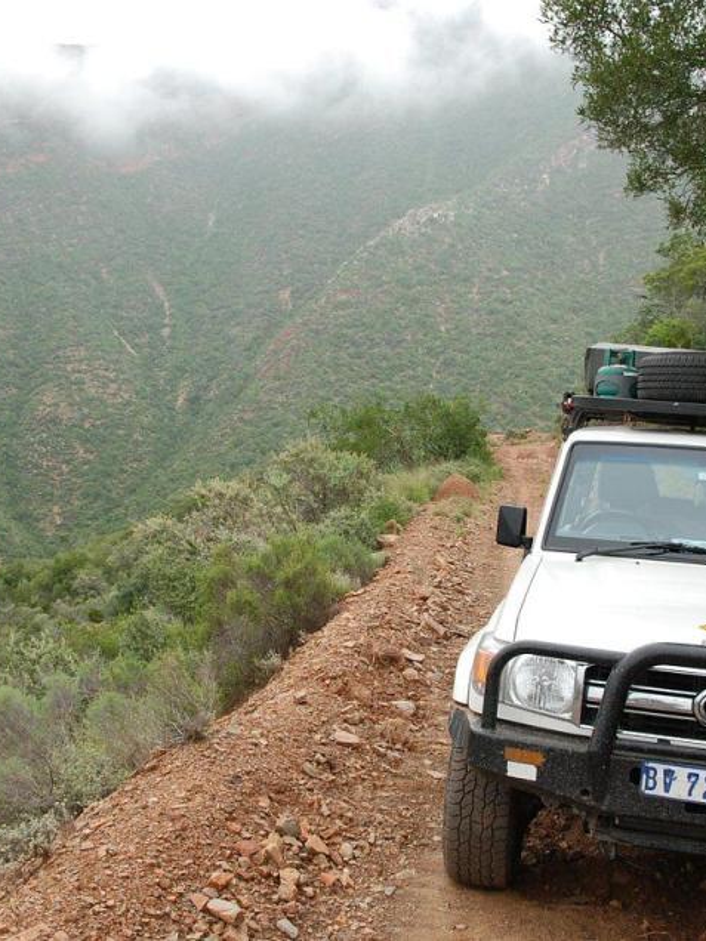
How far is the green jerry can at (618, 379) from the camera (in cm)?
569.1
